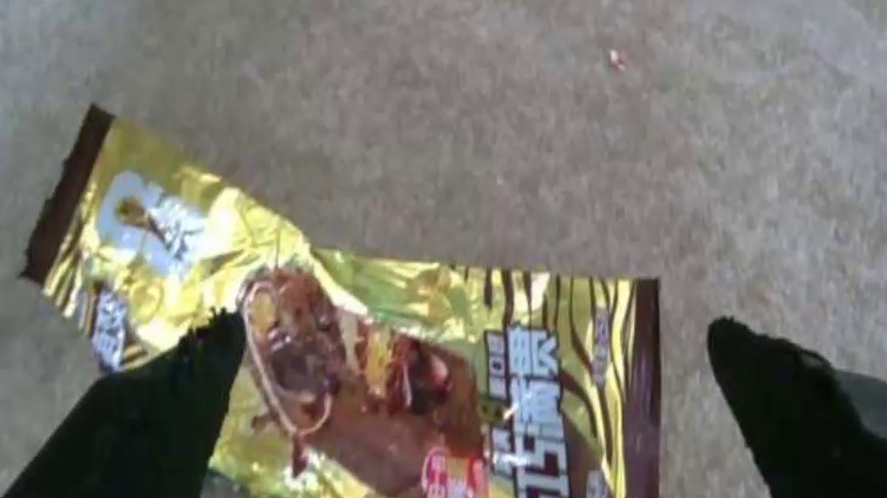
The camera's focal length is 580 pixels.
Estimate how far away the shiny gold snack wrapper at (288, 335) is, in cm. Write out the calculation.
Real span: about 20.6 cm
Edge pixels: (28, 255), (659, 451)
Apparent span = sqrt((659 - 28)^2 + (451 - 255)^2) = 661 px
Depth = focal length * real span / apparent span = 580 * 20.6 / 661 = 18.1 cm
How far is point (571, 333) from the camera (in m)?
0.194
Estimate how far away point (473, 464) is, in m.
0.189
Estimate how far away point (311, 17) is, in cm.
30.4
